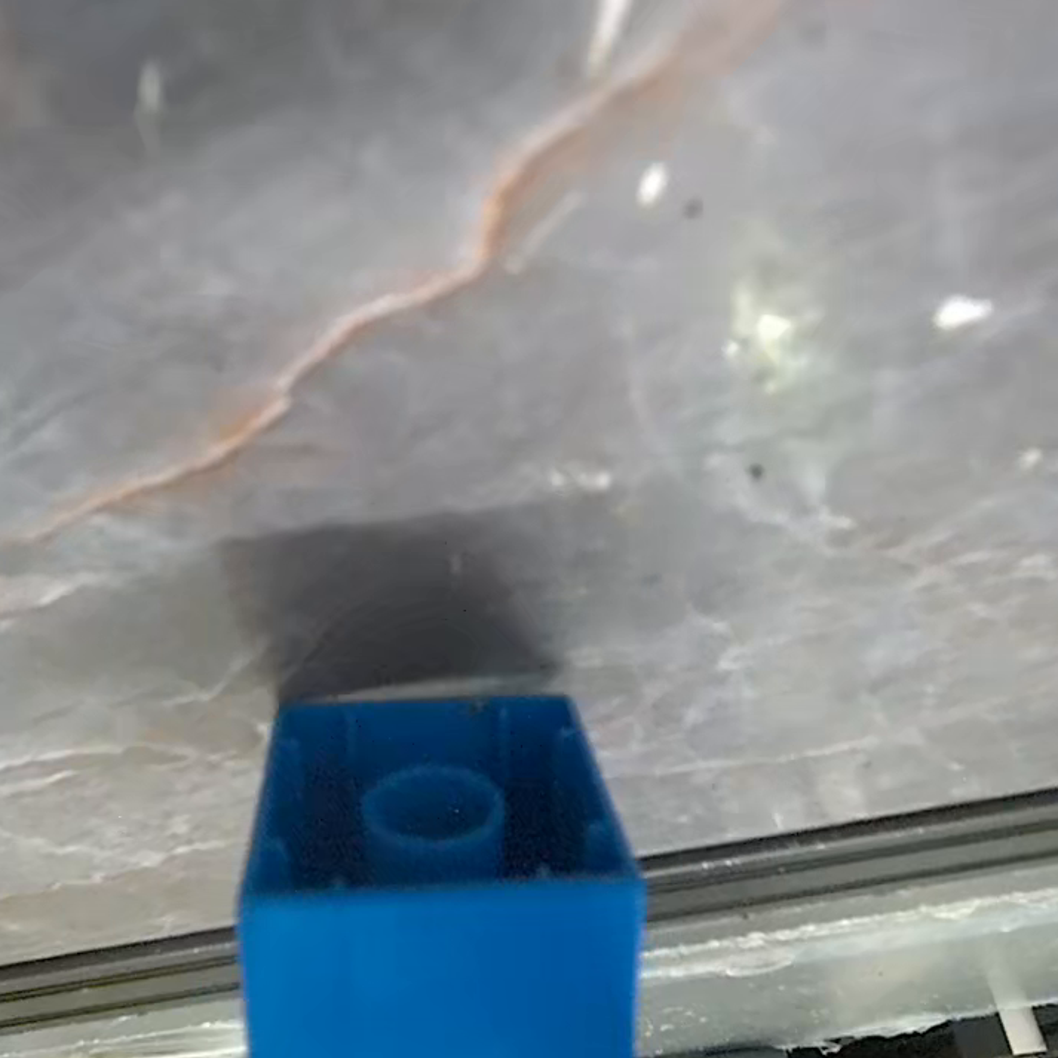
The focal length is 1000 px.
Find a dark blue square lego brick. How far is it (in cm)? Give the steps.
Location: (439, 901)
Edges: (246, 1001), (635, 984)
Apparent size = √((635 - 246)² + (1001 - 984)²) = 389 px
Real size ≈ 3.1 cm
Distance from the camera = focal length × real size / apparent size = 1000 × 3.1 / 389 = 8.0 cm
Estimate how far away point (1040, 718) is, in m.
0.142
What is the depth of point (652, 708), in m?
0.119
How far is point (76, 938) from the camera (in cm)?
17.9
